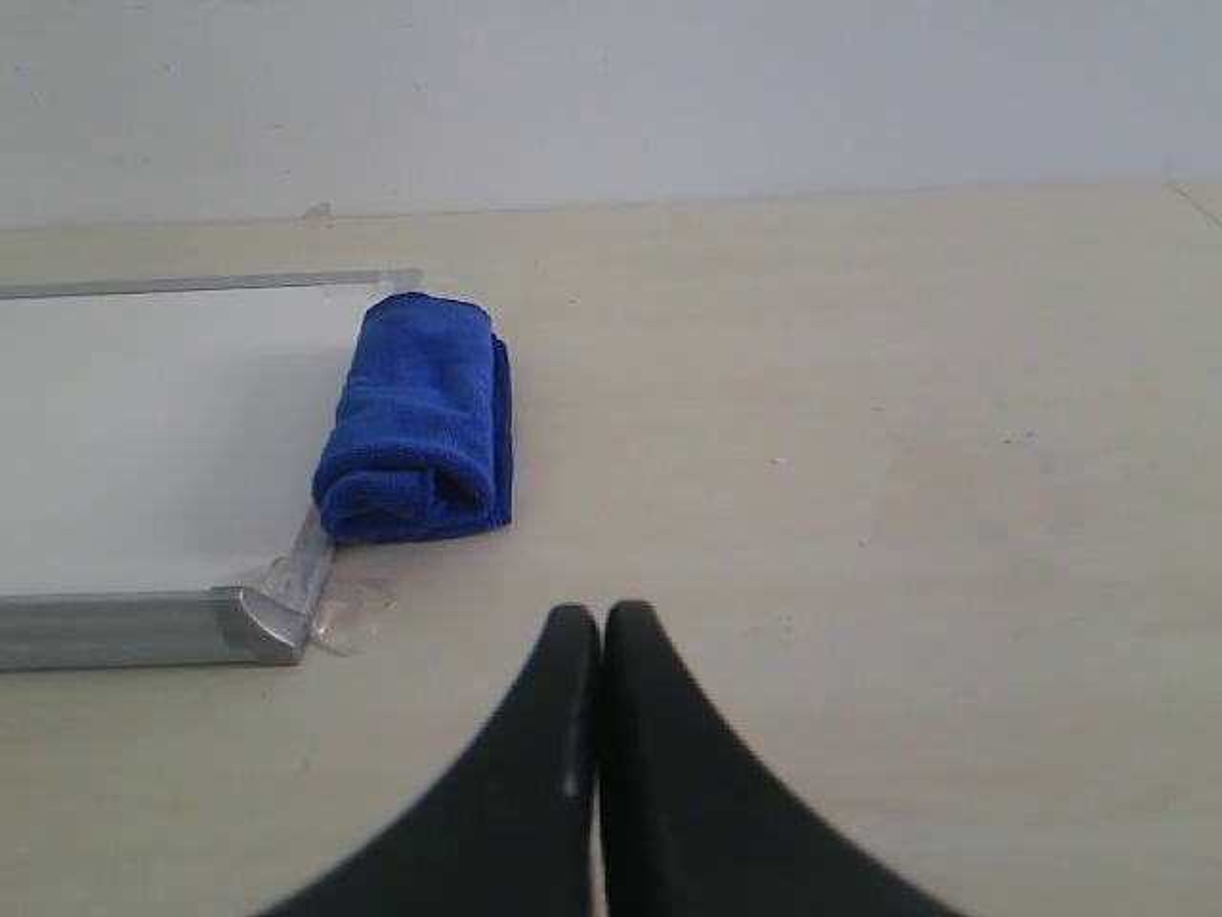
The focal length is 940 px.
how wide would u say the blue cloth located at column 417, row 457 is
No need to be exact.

0.08 m

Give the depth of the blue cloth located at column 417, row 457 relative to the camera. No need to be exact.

0.37 m

